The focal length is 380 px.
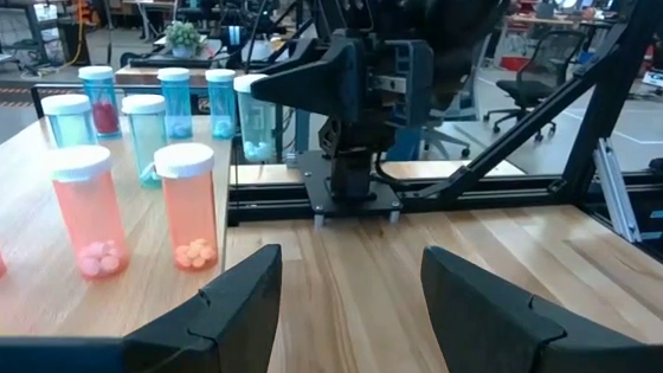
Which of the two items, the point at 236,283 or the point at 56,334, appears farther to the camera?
the point at 56,334

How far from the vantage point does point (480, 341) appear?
0.249ft

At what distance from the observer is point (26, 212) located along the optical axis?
230 mm

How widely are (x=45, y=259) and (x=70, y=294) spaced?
1.40 inches

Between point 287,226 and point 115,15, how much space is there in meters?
5.50

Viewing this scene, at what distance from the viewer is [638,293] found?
42.6 centimetres

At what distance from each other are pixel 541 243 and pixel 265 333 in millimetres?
516

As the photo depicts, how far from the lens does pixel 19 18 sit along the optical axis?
14.293 ft

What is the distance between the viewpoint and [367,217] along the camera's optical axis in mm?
539

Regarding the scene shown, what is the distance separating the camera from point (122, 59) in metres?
1.44

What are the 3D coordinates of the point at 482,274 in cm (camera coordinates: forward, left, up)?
(8.7, -3.4, -2.0)

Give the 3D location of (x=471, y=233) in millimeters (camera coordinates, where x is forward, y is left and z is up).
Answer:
(518, -189, -64)

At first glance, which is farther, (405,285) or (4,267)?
(405,285)

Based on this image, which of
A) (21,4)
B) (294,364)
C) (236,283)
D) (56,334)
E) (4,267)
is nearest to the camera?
(236,283)

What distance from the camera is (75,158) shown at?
16.3cm

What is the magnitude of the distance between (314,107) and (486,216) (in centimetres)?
36.2

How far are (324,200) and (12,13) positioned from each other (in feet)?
18.35

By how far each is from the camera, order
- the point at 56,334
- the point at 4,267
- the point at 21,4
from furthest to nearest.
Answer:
1. the point at 21,4
2. the point at 4,267
3. the point at 56,334

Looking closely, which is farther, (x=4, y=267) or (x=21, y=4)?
(x=21, y=4)

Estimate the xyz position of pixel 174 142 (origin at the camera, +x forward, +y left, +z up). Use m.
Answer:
(0.353, 0.145, 0.040)

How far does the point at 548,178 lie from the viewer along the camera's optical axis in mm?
641

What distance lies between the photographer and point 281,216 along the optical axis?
517 millimetres

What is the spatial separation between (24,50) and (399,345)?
215.15 inches
